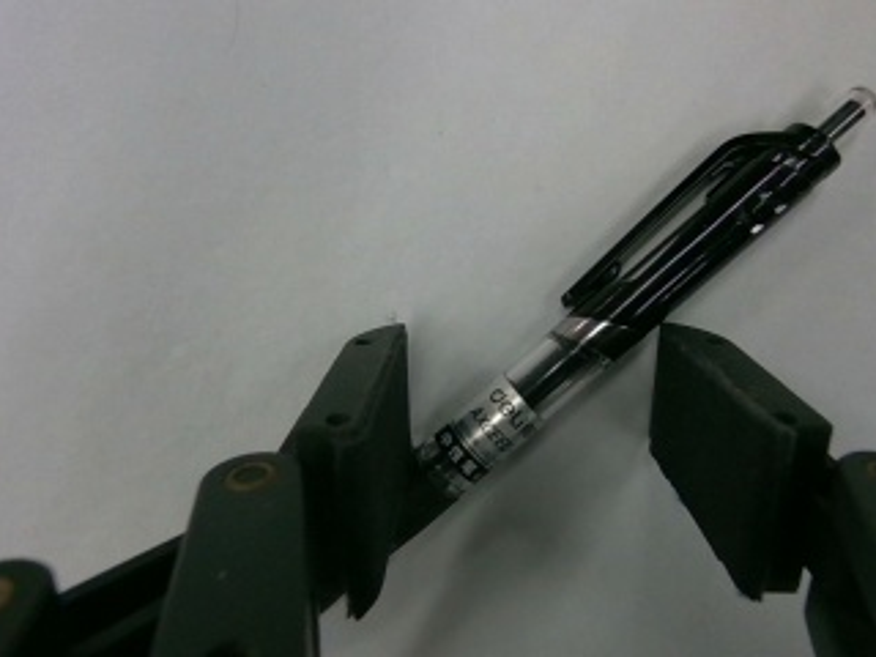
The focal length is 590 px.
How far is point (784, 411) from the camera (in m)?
0.07
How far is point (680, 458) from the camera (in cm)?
8.6
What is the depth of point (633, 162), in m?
0.10
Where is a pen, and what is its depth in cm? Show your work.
Pixel: (759, 171)
Endpoints: (422, 470), (858, 87)
Span in the image = √((858 − 422)² + (470 − 87)²) = 580 px
Actual span ≈ 9.9 cm
Depth = focal length × actual span / span in the image = 590 × 9.9 / 580 = 10.1 cm
